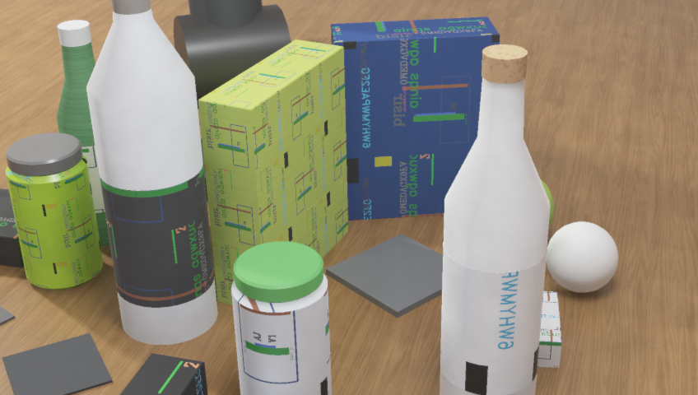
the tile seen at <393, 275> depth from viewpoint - 0.99 m
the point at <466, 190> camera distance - 0.71 m
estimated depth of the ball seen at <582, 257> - 0.93 m
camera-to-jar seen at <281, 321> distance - 0.74 m
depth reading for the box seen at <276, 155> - 0.90 m
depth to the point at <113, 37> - 0.80 m
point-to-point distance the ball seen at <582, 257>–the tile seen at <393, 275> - 0.18 m
